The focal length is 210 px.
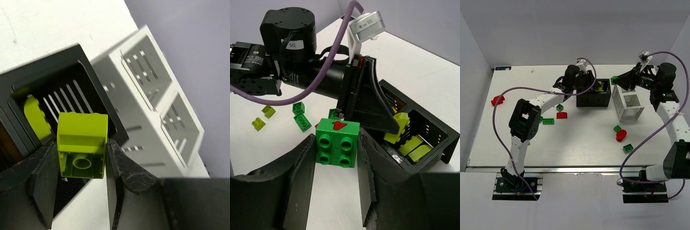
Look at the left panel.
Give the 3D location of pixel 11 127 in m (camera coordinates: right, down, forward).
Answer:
(-0.069, 0.008, 0.133)

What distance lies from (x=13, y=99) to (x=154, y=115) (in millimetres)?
167

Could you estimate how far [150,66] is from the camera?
0.310 meters

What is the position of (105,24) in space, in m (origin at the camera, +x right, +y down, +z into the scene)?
(-0.020, -0.188, 0.441)

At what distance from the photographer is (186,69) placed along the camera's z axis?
1.874 feet

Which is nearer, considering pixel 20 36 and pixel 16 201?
pixel 16 201

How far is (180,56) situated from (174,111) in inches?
11.02

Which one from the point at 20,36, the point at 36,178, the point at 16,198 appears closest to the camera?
the point at 16,198

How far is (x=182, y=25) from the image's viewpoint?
52.8cm

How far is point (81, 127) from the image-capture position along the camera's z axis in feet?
0.428

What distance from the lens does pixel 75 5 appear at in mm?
390

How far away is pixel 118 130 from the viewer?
20.7cm

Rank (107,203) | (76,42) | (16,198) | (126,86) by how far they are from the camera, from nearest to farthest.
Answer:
1. (16,198)
2. (126,86)
3. (107,203)
4. (76,42)

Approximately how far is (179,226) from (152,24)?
0.588m

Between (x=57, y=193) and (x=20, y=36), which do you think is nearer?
(x=57, y=193)

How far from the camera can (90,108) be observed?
0.212 m

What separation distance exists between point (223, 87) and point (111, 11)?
12.84 inches

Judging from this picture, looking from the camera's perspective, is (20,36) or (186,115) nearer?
(20,36)

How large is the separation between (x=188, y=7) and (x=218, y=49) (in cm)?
11.7

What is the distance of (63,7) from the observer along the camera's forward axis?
36.7 cm

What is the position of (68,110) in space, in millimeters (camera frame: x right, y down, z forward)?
(-53, -5, 232)

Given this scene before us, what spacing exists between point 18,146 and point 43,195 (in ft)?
0.176

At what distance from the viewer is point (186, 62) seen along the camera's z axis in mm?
562
